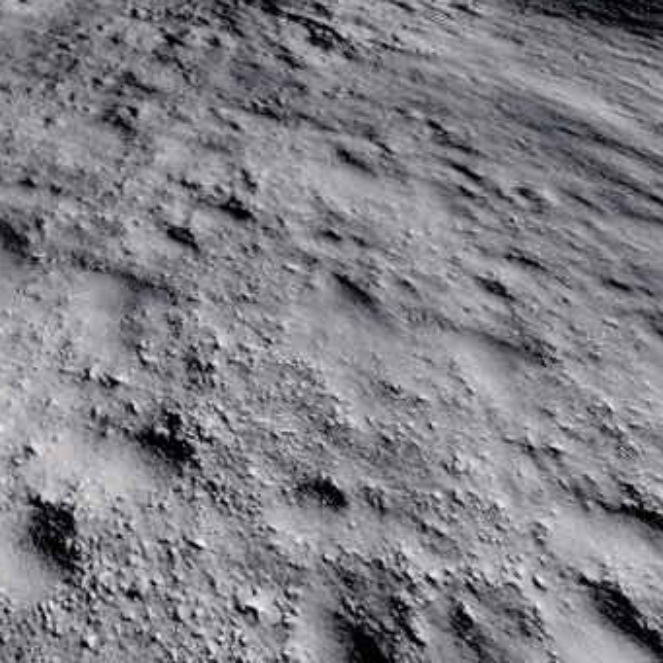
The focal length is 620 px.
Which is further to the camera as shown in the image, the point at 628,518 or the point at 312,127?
the point at 312,127

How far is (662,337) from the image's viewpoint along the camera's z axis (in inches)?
316

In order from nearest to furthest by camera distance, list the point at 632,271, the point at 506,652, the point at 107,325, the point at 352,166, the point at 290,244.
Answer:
the point at 506,652, the point at 107,325, the point at 290,244, the point at 632,271, the point at 352,166

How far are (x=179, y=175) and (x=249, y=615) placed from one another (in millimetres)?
6486

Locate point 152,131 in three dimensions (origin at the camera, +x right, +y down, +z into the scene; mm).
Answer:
(-3054, -3449, 10177)

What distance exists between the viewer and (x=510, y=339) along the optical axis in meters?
7.39

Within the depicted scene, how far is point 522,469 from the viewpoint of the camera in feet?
19.2

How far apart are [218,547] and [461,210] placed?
22.5 feet

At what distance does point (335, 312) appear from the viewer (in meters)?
7.14

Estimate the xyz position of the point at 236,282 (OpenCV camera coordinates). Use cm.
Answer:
(-111, -61, 720)

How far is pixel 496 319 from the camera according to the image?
301 inches

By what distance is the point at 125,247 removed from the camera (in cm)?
734

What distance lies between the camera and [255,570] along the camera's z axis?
4.63m

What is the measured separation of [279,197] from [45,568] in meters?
6.01

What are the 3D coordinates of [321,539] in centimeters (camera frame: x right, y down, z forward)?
(-8, 150, 492)

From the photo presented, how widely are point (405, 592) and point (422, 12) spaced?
23024 millimetres

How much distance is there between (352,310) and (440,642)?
3597mm

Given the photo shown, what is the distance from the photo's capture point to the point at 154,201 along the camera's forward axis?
27.3 ft

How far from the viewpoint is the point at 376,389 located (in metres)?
6.28

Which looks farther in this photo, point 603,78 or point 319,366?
point 603,78

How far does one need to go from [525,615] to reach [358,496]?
1.43m

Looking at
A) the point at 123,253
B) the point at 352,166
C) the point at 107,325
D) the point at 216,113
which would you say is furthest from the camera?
the point at 216,113

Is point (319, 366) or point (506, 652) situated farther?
point (319, 366)
